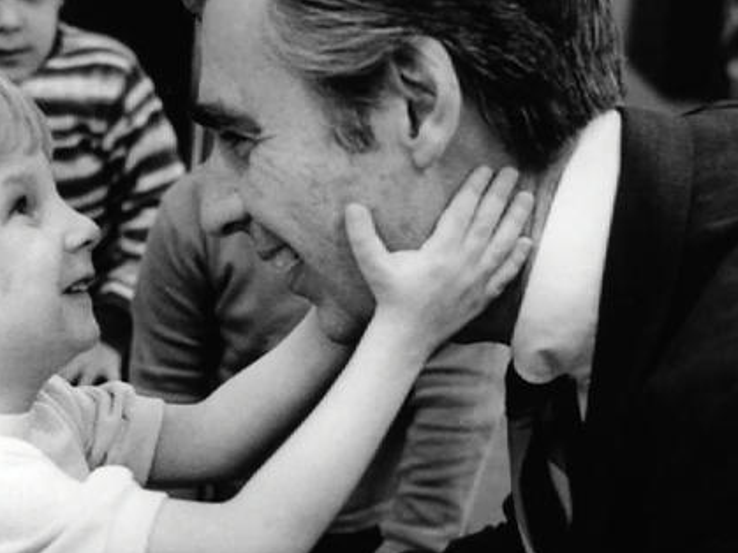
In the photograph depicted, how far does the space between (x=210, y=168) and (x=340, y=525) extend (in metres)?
0.57

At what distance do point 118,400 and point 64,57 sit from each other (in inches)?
37.1

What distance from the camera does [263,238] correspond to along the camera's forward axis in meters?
1.27

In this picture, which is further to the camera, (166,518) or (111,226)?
(111,226)

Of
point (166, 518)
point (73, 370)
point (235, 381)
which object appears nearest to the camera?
point (166, 518)

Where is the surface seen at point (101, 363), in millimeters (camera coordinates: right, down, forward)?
(-313, 102, 1969)

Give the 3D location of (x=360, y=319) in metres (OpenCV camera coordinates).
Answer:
(-0.01, 0.03, 1.24)

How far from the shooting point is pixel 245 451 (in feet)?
4.23

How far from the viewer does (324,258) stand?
122cm

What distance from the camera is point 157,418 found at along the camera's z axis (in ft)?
4.17

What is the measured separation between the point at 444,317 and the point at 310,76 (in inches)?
7.8

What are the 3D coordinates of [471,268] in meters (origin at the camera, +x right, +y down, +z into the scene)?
(0.07, -0.01, 1.13)

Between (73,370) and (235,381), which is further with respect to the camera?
(73,370)

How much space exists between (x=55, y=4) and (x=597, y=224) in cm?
113

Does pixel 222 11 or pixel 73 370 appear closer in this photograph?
pixel 222 11

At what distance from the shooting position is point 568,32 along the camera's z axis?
47.4 inches

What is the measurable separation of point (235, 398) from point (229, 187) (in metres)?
0.16

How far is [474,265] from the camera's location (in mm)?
1132

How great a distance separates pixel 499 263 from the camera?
1155 millimetres

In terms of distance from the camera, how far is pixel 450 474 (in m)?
1.89

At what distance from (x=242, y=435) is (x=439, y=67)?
1.06 ft

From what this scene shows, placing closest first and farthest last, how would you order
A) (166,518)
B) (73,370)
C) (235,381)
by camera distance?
(166,518), (235,381), (73,370)

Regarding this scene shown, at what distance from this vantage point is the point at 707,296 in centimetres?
106
